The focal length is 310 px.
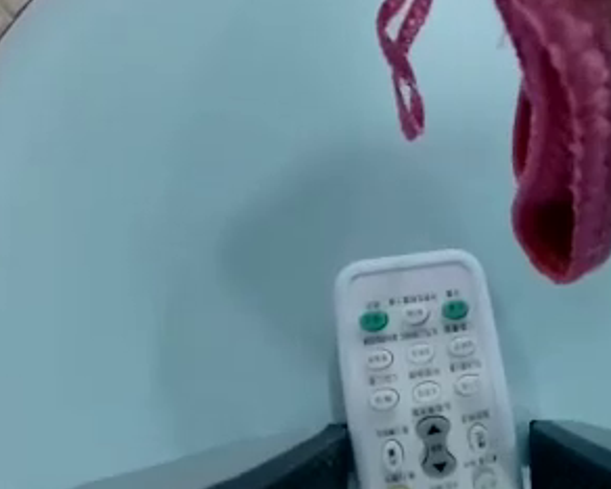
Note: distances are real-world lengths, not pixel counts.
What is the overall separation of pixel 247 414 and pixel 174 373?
0.034 meters

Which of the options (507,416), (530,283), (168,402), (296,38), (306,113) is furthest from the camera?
(296,38)

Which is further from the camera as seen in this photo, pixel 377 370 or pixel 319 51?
pixel 319 51

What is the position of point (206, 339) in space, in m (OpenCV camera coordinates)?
(-0.038, 0.034, 0.121)

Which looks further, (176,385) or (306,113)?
(306,113)

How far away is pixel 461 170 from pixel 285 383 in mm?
105

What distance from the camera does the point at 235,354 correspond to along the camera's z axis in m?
0.116

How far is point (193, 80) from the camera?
18.0 cm

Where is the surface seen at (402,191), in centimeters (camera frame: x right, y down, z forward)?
(3.7, -2.1, 11.9)

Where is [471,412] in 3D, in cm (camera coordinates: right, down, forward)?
(4.3, 4.8, 7.2)

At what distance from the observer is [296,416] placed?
0.333 ft

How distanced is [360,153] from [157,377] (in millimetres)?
120

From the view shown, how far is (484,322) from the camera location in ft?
0.262

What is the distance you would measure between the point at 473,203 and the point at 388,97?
67 millimetres

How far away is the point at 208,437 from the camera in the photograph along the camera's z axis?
0.356 ft

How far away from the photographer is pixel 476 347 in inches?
3.07

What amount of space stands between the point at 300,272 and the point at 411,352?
52 millimetres

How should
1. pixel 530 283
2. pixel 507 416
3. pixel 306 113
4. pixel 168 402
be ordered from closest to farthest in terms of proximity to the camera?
pixel 507 416 → pixel 530 283 → pixel 168 402 → pixel 306 113

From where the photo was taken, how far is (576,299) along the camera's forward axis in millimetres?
84

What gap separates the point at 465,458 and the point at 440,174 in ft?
0.339

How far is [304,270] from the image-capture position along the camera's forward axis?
0.119 m

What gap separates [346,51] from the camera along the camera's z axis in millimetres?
159

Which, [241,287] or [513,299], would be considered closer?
[513,299]
